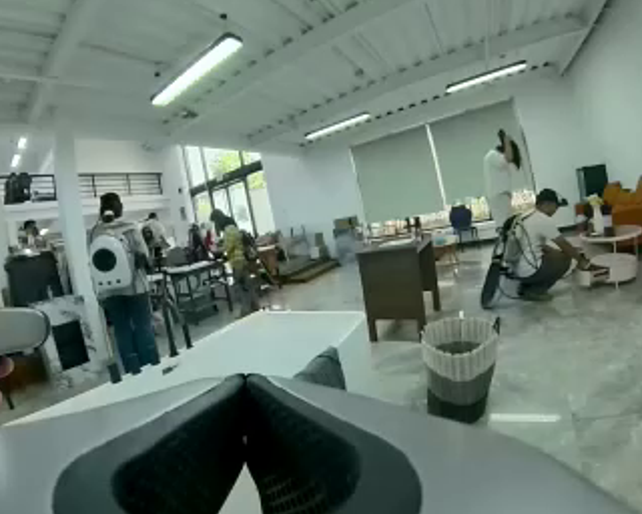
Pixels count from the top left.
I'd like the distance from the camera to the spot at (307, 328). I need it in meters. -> 1.690 m.
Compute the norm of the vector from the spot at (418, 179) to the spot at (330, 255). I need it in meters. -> 2.111 m.
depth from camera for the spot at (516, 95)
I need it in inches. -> 176.5 in.
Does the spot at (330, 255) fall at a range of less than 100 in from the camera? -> No.
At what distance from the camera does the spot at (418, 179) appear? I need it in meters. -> 5.403 m.
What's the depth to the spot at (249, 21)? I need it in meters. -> 2.157 m.
